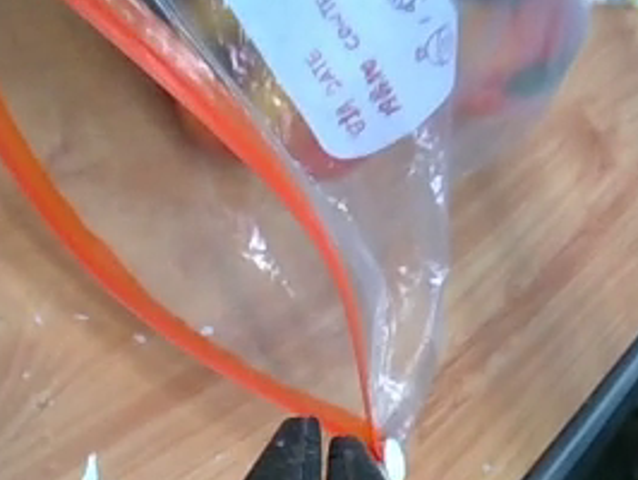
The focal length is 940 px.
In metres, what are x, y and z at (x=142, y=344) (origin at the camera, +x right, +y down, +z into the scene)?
(-0.054, 0.032, 0.284)

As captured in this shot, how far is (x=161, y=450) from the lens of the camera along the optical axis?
0.281m

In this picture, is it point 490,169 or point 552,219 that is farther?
point 552,219

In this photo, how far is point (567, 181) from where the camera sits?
0.512 metres

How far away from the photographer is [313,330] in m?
0.341

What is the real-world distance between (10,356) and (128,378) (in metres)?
0.038

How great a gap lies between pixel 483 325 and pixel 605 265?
13.6 centimetres

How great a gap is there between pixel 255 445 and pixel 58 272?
8.9 cm

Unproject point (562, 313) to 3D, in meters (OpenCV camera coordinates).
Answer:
(0.125, 0.038, 0.481)

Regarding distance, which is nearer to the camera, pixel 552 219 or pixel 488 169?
pixel 488 169

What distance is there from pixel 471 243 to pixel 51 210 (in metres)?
0.220

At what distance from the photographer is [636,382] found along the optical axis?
52.4 centimetres

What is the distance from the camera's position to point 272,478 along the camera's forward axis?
4.58 inches

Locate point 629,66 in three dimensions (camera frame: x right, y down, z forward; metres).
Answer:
(0.197, -0.109, 0.604)

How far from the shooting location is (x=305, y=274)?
1.128 ft

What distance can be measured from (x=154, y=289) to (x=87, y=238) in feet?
0.109

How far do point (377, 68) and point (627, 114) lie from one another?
0.386m

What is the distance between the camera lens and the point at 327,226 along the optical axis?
254 mm

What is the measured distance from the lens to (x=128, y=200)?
29.2 cm

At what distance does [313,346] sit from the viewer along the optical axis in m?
0.340
